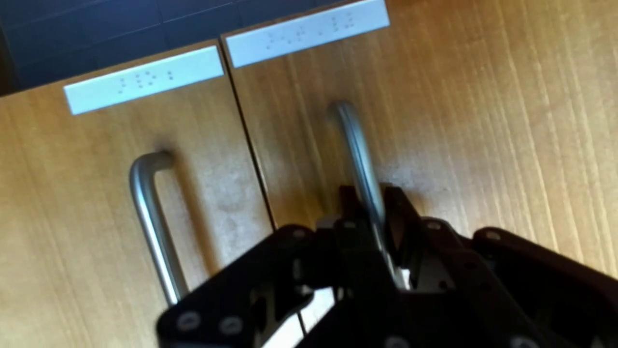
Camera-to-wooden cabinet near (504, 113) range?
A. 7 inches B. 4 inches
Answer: A
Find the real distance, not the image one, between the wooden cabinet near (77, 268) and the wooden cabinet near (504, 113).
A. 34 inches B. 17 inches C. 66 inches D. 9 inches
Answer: D
